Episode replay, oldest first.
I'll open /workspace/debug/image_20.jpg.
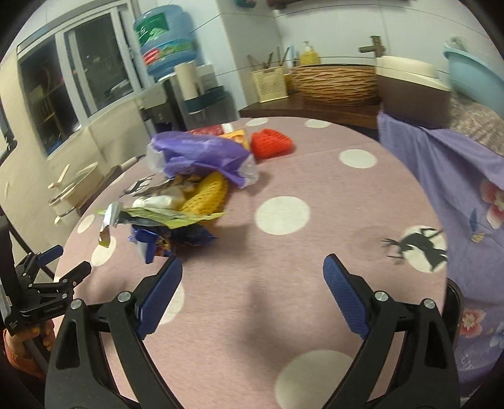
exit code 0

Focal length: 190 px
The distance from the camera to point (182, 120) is 76.7 centimetres.
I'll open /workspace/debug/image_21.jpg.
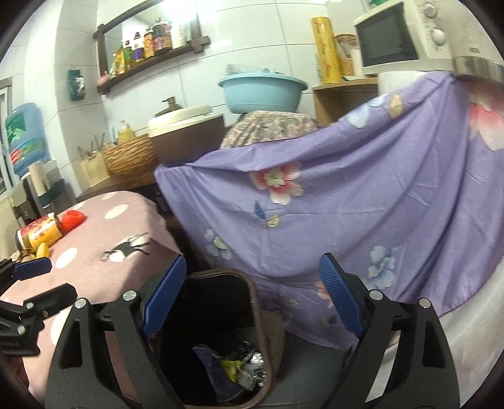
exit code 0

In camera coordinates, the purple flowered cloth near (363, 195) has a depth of 33.3 centimetres.
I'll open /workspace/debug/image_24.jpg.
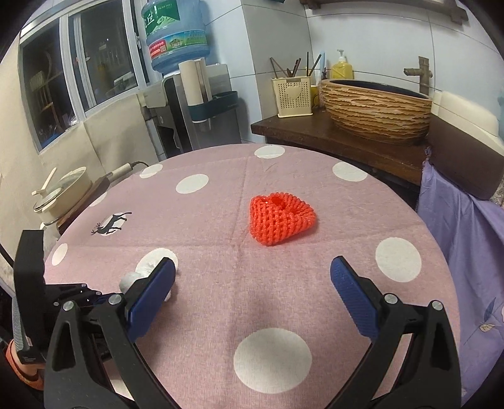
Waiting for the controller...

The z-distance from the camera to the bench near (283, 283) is 19.5 centimetres.
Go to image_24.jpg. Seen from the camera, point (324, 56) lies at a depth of 64.9 centimetres.
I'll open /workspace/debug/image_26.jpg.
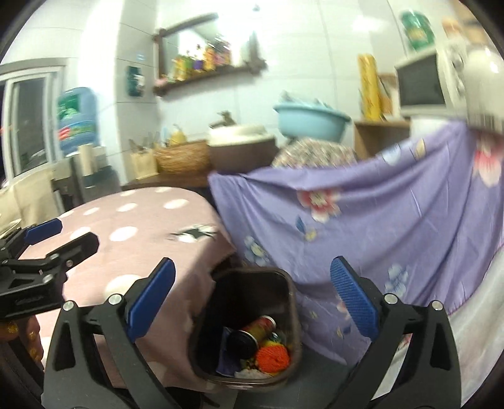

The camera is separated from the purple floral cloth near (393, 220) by 36.2 centimetres.
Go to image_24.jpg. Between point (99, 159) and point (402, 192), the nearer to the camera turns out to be point (402, 192).
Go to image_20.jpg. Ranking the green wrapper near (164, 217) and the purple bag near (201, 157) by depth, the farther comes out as the purple bag.
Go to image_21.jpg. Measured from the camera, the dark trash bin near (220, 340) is 49.4 centimetres away.
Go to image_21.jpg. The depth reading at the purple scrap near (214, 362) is 33.8 centimetres.
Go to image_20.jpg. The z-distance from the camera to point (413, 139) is 36.0 centimetres.
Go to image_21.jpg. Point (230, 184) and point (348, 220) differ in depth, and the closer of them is point (348, 220).
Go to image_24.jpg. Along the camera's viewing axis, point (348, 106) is 39.8 centimetres out.
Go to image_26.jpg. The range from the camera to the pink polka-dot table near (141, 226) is 40.7 centimetres.
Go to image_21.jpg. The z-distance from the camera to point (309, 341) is 65.1 centimetres.
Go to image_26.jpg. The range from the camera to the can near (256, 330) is 44.1 centimetres.
